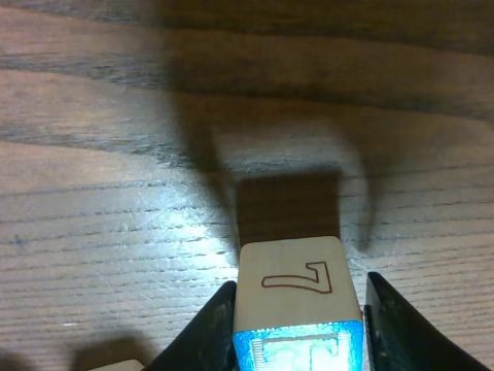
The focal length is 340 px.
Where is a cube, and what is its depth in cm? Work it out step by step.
Location: (298, 324)
Edge pixels: (236, 304), (357, 304)
Apparent span = 357 - 236 = 121 px
Real span ≈ 2.9 cm
Distance = focal length · real span / apparent span = 340 · 2.9 / 121 = 8.1 cm
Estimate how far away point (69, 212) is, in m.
0.090
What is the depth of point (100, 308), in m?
0.108
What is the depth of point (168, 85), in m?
0.076
